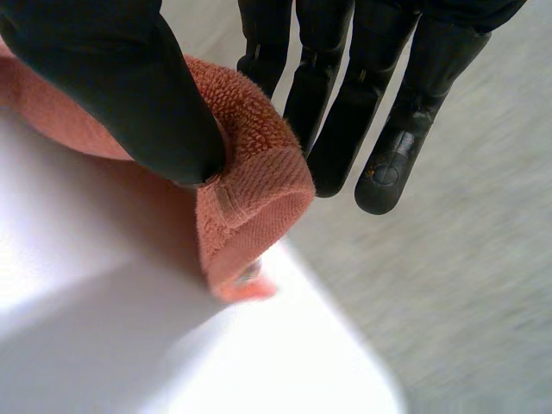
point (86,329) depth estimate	21.2 centimeters.
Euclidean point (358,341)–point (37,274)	47.9 centimeters.
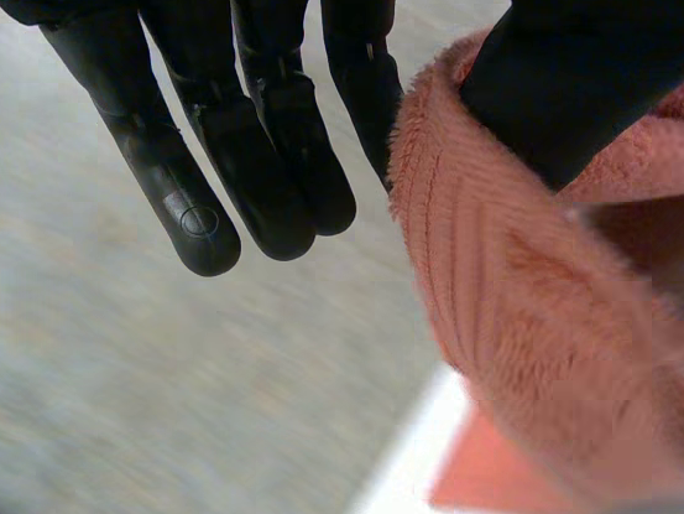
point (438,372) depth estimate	56.0 centimeters.
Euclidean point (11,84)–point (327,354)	47.6 centimeters.
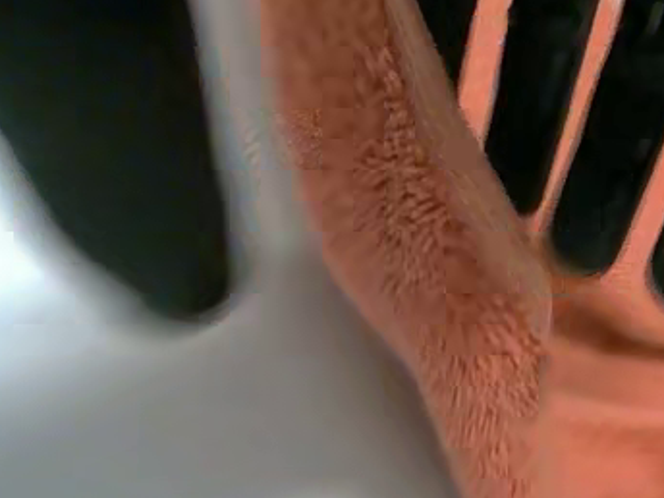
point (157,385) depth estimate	21.5 centimeters.
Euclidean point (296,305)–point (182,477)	6.8 centimeters.
